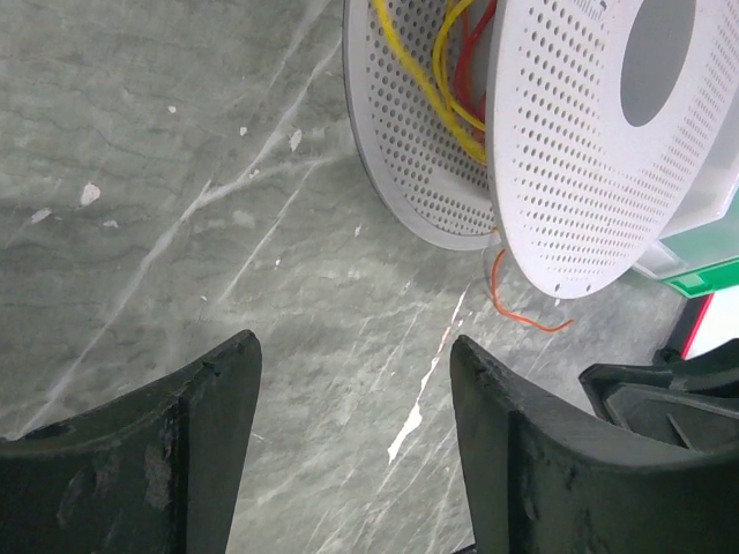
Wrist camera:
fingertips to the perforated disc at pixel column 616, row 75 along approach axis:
7.9 cm
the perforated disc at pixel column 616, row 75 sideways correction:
8.7 cm right
